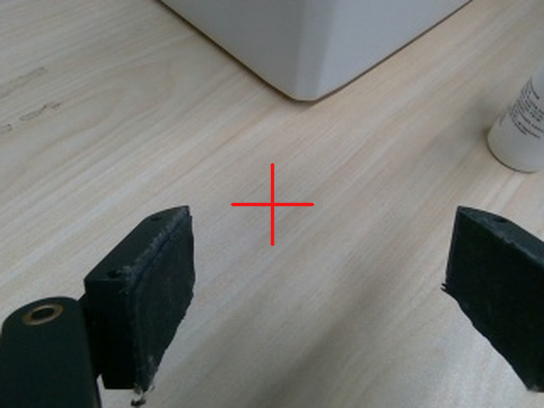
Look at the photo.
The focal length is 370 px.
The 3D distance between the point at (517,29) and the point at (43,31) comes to 0.288 m.
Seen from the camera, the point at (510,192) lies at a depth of 0.166 m.
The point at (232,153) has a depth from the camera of 0.170 m.
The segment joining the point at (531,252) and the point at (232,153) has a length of 0.125 m.
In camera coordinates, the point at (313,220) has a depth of 0.154 m.
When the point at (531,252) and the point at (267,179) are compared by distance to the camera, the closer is the point at (531,252).
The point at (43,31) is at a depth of 0.207 m.
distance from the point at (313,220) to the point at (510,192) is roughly 0.095 m
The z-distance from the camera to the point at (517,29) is 0.232 m.
